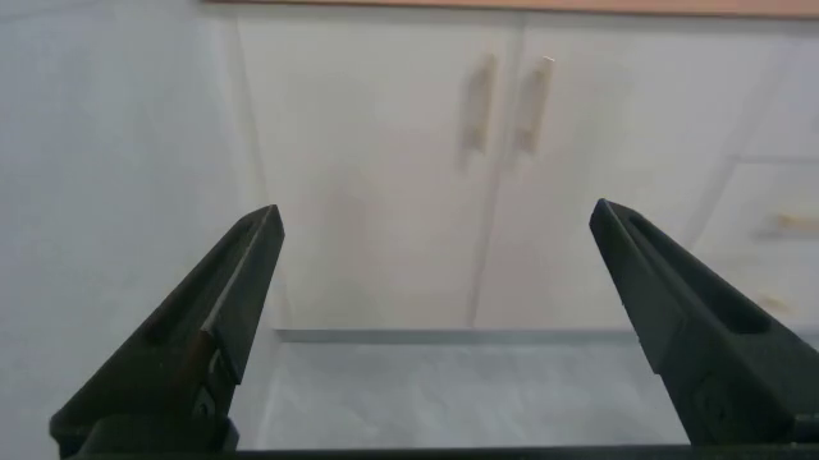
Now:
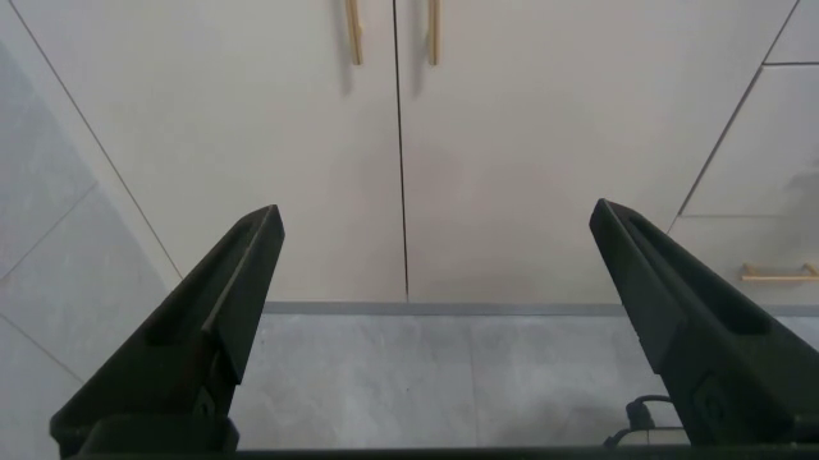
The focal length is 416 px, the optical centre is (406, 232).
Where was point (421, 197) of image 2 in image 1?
[496, 246]
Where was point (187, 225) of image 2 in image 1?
[311, 266]
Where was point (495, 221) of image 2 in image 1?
[545, 264]
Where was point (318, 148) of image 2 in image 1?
[431, 210]
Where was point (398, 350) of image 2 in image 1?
[455, 372]
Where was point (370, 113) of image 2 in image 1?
[475, 187]
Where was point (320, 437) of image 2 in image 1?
[405, 442]
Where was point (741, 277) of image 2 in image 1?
hidden
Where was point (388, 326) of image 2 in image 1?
[442, 353]
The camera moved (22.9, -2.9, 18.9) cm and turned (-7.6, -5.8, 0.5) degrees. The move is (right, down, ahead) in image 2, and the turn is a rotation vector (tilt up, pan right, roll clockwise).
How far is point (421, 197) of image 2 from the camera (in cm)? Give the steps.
Same point in image 1: (496, 246)
Lens distortion: small
With the camera's turn undone = (496, 246) rotated by (7.6, 5.8, -0.5) degrees = (542, 189)
Disparity in x = 542 - 421 = 121 px
Pixels from centre = 542 - 406 = 136 px
Depth = (focal length * move right - pixels from centre * move ahead) / disparity = (416 * 22.9 - 136 * 18.9) / 121 = (9526.4 - 2570.4) / 121 = 6956 / 121 = 57.5 cm
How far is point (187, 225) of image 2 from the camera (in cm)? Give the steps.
Same point in image 1: (311, 266)
Lens distortion: small
With the camera's turn undone = (311, 266) rotated by (7.6, 5.8, -0.5) degrees = (355, 211)
Disparity in x = 355 - 187 = 168 px
Pixels from centre = 355 - 406 = -51 px
Depth = (focal length * move right - pixels from centre * move ahead) / disparity = (416 * 22.9 - (-51) * 18.9) / 168 = (9526.4 - (-963.9)) / 168 = 10490.3 / 168 = 62.4 cm
